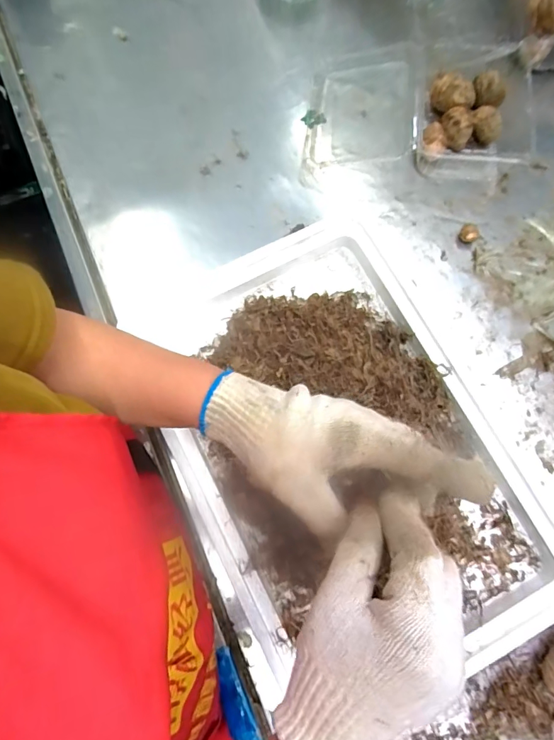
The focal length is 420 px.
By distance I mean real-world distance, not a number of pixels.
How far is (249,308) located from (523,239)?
343mm

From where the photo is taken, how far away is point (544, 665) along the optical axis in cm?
39.4

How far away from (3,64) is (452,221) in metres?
0.60

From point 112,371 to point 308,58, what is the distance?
0.55 metres

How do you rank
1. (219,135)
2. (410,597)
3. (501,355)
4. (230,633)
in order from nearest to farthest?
(410,597)
(230,633)
(501,355)
(219,135)

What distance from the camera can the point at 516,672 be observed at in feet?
1.33

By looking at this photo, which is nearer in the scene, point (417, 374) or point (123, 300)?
point (417, 374)

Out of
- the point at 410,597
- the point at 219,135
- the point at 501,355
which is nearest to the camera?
the point at 410,597

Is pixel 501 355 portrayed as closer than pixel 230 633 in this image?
No

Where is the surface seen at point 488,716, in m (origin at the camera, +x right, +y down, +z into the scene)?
(0.199, 0.324, 0.396)

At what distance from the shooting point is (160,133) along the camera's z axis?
532 millimetres

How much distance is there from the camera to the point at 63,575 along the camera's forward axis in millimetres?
181

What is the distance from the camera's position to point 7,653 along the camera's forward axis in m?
0.15

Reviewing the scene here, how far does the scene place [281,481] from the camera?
0.27m

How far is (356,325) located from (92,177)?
0.37 m

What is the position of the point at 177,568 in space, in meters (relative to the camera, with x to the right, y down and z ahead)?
(-0.078, 0.155, 0.330)

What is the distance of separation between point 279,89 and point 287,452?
53.9 centimetres

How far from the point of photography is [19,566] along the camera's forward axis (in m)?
0.17

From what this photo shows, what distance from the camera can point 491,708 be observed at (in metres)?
0.40

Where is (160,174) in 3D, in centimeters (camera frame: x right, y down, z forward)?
(-14.5, -24.1, 52.4)

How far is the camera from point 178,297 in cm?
49.0

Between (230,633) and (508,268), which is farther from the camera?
(508,268)

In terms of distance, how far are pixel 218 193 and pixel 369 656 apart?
0.49 metres
